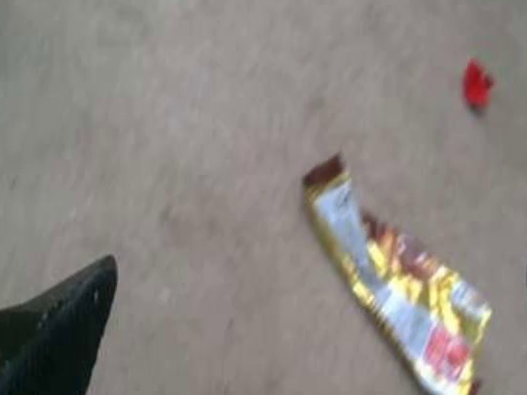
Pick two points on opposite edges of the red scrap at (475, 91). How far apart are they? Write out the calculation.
True size ≈ 5.7 cm
Edges: (471, 106), (482, 67)
Apparent size = sqrt((482 - 471)^2 + (106 - 67)^2) = 41 px
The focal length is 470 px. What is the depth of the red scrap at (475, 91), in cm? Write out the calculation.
Depth = focal length * true size / apparent size = 470 * 5.7 / 41 = 65.3 cm
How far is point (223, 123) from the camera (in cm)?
42.4
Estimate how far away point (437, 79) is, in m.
0.620
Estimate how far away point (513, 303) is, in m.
0.511
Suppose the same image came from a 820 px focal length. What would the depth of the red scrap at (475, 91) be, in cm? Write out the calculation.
Depth = focal length * true size / apparent size = 820 * 5.7 / 41 = 114.0 cm
